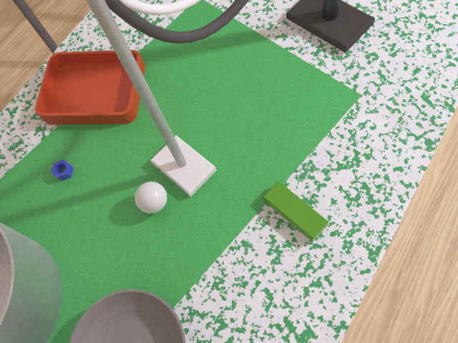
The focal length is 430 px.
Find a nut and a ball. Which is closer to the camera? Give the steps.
Nut: pixel (59, 167), depth ~ 64.0 cm
Ball: pixel (150, 197), depth ~ 56.4 cm
Compare the depths: 56.4 < 64.0
Closer to the camera: ball
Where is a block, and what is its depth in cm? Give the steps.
Location: (295, 211)
Edges: (270, 189), (321, 232)
Apparent size = sqrt((321 - 270)**2 + (232 - 189)**2) = 67 px
True size ~ 8.4 cm
Distance from the camera = focal length * true size / apparent size = 430 * 8.4 / 67 = 53.9 cm
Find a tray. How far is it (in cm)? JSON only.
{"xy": [88, 89], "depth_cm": 69.6}
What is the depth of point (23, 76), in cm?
154.9
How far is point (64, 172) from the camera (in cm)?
62.7
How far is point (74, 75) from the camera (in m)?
0.712
